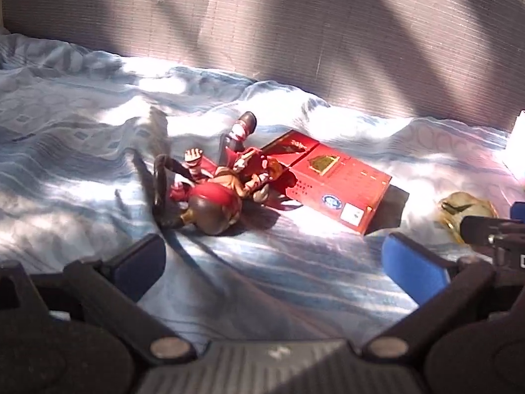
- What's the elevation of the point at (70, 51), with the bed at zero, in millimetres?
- Measured up from the bed, the point at (70, 51) is at 16mm.
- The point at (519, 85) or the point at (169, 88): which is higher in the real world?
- Of the point at (519, 85) and the point at (169, 88), the point at (519, 85) is higher.
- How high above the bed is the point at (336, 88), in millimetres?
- Relative to the bed, the height of the point at (336, 88) is 19mm.
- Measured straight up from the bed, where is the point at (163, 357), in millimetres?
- Relative to the bed, the height of the point at (163, 357) is 81mm.
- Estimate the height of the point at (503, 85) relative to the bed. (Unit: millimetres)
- The point at (503, 85) is 83mm above the bed.
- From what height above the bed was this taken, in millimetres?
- The lens's height over the bed is 144mm.
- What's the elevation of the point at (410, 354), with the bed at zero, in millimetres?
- Relative to the bed, the height of the point at (410, 354) is 90mm.
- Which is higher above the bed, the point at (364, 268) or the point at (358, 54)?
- Of the point at (364, 268) and the point at (358, 54), the point at (358, 54) is higher.
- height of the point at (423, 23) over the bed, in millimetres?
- Measured up from the bed, the point at (423, 23) is at 123mm.
